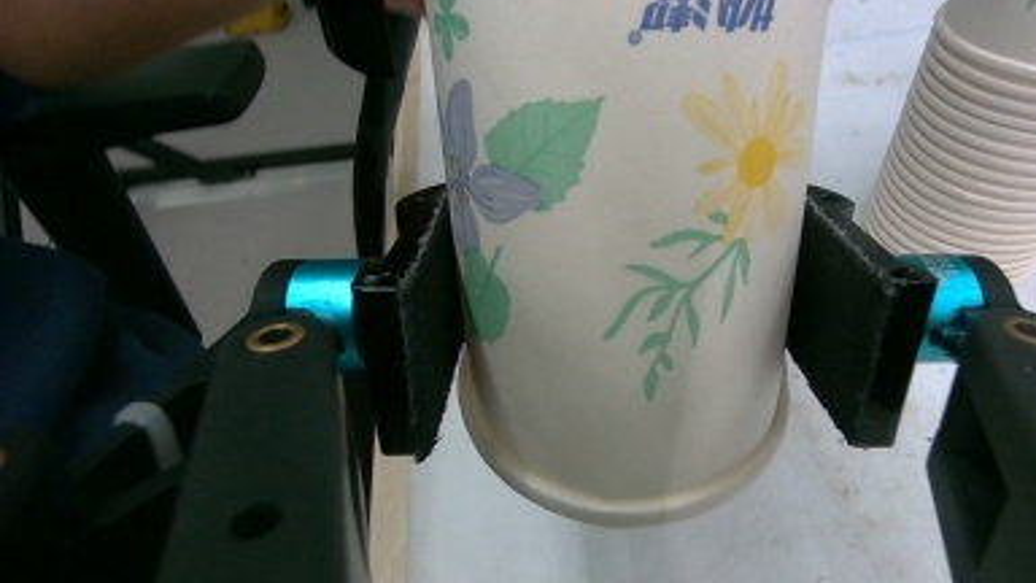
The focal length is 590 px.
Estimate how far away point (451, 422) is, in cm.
22.4
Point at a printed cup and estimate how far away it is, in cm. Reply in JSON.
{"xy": [629, 52], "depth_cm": 6.8}
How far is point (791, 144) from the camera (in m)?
0.080
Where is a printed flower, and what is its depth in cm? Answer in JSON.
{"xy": [756, 130], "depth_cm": 7.6}
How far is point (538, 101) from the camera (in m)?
0.073
